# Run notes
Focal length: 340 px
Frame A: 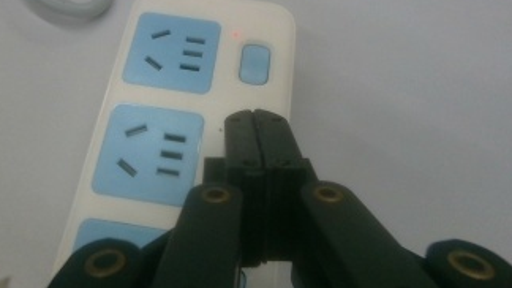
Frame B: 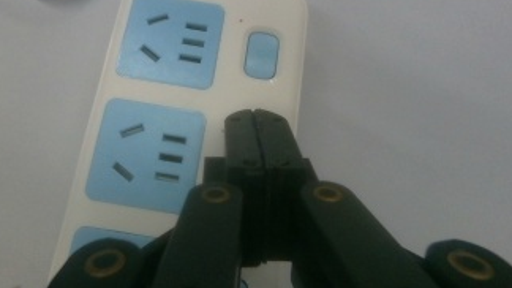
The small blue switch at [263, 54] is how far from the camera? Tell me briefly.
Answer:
Roughly 12.5cm.
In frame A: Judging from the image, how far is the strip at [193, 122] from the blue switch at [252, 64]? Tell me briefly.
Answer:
Around 3.4cm.
